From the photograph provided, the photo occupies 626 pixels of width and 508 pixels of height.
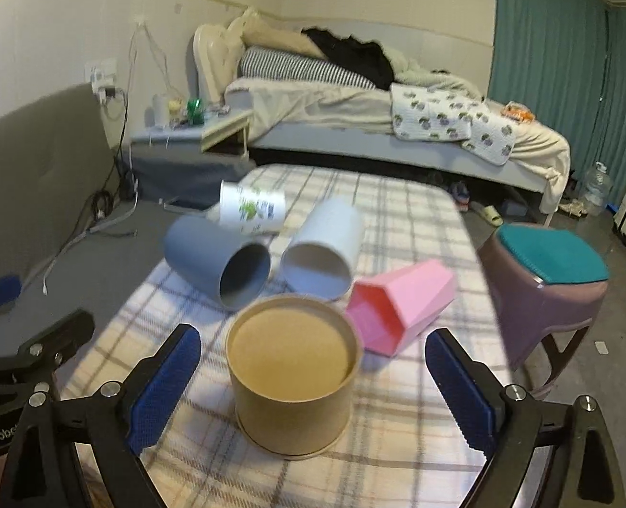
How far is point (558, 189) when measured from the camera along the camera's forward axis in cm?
117.7

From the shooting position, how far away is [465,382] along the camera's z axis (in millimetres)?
77

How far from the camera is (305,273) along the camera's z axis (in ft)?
1.009

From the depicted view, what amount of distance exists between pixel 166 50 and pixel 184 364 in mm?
1527

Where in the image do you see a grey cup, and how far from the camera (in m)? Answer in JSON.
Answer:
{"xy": [218, 259], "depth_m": 0.246}

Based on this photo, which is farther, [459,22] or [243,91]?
[459,22]

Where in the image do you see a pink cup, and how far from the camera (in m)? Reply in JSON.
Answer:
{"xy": [403, 302], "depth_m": 0.218}

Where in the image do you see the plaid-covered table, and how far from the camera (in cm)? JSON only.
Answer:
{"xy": [410, 426], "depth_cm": 18.9}

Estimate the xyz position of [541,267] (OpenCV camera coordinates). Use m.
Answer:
(0.414, 0.027, 0.418)

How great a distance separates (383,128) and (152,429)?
148.1 centimetres

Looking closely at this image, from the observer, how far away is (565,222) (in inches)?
61.66

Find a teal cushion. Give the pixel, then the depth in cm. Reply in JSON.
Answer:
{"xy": [549, 278], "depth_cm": 39.5}

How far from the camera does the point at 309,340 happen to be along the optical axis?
0.163m

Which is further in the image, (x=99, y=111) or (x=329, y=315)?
(x=99, y=111)

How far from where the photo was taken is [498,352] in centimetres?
24.0

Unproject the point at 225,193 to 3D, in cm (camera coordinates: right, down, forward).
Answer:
(-10.5, -7.2, 33.9)

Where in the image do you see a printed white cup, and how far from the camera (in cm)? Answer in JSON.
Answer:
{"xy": [252, 208], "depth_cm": 34.9}

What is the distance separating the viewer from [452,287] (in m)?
0.267

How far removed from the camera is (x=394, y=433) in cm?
18.6

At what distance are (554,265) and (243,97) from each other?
152.5cm

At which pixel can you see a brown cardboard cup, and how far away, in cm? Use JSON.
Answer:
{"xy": [293, 375], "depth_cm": 14.3}

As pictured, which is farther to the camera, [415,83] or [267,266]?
[415,83]

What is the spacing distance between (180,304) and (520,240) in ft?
1.928
